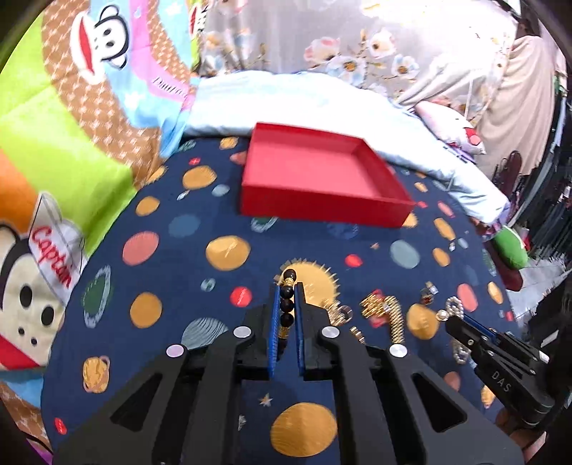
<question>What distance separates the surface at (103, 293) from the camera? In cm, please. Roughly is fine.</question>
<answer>17 centimeters.</answer>
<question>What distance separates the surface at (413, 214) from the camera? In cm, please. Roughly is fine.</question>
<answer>35 centimeters.</answer>
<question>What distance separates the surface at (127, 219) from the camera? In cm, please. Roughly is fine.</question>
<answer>24 centimeters.</answer>
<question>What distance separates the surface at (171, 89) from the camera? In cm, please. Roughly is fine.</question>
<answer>43 centimeters.</answer>
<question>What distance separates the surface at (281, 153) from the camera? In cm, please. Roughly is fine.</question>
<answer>41 centimeters.</answer>
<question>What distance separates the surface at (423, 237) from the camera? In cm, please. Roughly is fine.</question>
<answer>31 centimeters.</answer>
